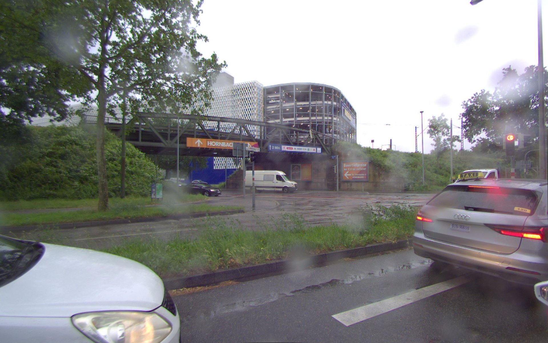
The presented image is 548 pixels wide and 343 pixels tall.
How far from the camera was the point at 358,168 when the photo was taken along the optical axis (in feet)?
132

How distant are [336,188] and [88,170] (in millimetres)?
25055

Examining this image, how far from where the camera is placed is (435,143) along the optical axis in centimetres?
4733

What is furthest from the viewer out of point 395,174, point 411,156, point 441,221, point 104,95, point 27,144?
point 411,156

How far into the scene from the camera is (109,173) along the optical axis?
71.6ft

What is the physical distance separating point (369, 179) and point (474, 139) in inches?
1364

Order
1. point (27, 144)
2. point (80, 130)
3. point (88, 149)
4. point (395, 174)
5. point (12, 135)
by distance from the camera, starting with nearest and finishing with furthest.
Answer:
point (12, 135), point (27, 144), point (88, 149), point (80, 130), point (395, 174)

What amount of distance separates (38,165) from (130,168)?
602 centimetres

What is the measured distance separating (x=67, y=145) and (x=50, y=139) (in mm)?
1471

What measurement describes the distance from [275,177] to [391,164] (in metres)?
17.4

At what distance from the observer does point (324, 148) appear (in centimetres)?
4268

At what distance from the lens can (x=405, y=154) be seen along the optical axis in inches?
1902

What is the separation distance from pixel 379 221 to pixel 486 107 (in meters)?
62.0

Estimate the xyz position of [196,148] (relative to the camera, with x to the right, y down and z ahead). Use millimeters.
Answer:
(-10800, -3242, 37980)

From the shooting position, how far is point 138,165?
24.5 meters

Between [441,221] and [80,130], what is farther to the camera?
[80,130]

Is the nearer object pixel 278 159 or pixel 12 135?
pixel 12 135

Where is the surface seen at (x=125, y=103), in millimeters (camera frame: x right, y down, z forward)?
(-8588, -3833, 16021)

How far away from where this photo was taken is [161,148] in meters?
34.7

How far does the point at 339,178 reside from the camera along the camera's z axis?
41646 mm

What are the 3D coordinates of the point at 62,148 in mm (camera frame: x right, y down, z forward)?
(-17336, -1943, 22777)

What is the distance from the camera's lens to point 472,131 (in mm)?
53908

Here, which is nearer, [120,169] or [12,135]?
[12,135]
